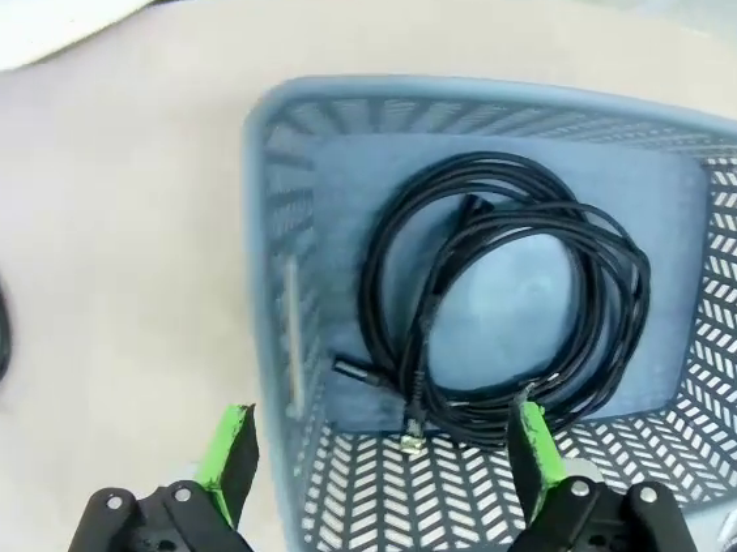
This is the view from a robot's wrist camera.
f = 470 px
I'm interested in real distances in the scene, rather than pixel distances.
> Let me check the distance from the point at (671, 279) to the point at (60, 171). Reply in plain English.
A string stretched from the point at (671, 279) to the point at (60, 171) would measure 43.7 cm.
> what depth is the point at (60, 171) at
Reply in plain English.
Relative to the camera, the point at (60, 171) sits at a depth of 27.1 cm.
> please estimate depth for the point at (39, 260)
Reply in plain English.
The point at (39, 260) has a depth from the camera of 28.7 cm.
